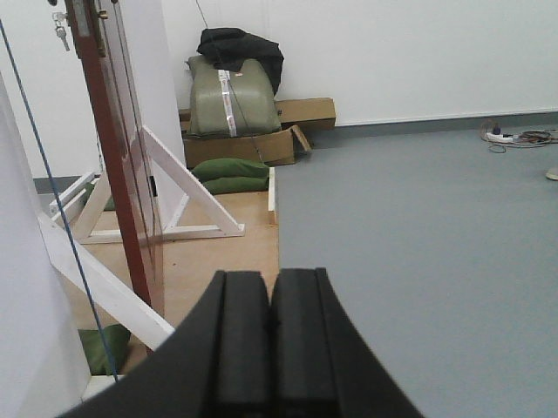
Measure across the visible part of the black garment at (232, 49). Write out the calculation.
True span ~ 60.4 cm
Edge pixels: (201, 36), (281, 70)
Span in the image = sqrt((281 - 201)**2 + (70 - 36)**2) = 87 px
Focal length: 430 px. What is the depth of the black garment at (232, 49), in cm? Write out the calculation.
Distance from the camera = focal length * true span / span in the image = 430 * 60.4 / 87 = 298.5 cm
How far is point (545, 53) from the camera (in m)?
3.22
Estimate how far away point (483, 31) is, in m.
3.17
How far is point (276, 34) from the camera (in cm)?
320.2
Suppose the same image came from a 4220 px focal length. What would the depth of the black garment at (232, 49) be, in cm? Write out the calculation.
Distance from the camera = focal length * true span / span in the image = 4220 * 60.4 / 87 = 2929.7 cm
